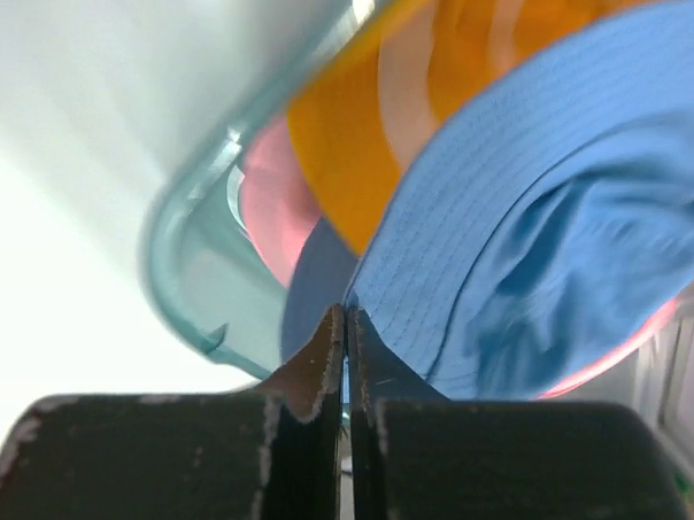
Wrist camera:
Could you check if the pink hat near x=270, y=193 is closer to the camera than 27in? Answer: Yes
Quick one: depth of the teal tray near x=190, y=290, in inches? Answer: Maybe 13.6in.
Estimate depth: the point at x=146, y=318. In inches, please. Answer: Depth: 13.9in.
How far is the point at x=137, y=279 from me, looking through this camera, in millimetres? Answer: Estimated at 333mm.
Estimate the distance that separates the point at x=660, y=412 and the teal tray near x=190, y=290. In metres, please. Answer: Best guess: 0.558m.
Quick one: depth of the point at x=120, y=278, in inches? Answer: I'd estimate 13.0in.
